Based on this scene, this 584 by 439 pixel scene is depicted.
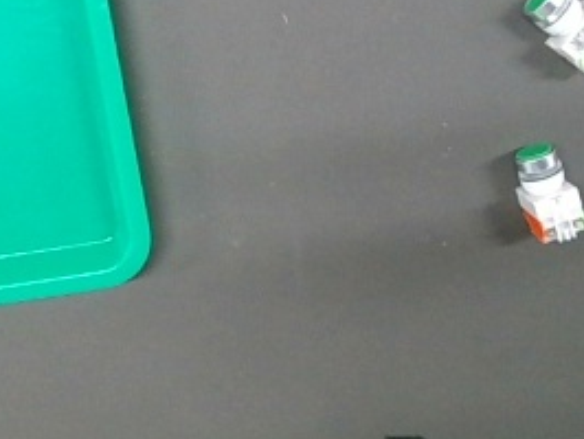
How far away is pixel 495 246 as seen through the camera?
2.077 ft

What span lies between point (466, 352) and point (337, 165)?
17.7cm

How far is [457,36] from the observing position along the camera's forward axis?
0.581 meters

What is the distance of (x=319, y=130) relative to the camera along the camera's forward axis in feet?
1.937

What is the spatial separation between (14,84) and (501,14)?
0.330 m

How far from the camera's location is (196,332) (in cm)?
63.0

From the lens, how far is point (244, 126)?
0.584 m

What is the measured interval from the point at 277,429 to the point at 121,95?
0.943 feet

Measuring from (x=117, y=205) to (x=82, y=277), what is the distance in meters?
0.055

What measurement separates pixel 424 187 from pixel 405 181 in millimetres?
15

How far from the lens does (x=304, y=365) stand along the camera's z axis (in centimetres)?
64.8

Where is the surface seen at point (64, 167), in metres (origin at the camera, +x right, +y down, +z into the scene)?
(-0.158, -0.036, 0.576)

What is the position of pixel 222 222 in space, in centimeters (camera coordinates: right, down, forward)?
(-5.0, 0.2, 60.4)

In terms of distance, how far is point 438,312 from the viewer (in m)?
0.645

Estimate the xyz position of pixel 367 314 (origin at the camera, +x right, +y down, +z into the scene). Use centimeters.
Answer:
(5.3, 6.9, 64.0)

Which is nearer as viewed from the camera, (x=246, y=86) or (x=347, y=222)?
(x=246, y=86)

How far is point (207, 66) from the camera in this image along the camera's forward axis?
22.34 inches

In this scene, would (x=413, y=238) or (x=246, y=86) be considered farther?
(x=413, y=238)

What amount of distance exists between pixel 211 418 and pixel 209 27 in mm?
295

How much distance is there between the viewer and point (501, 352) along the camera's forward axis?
661 mm
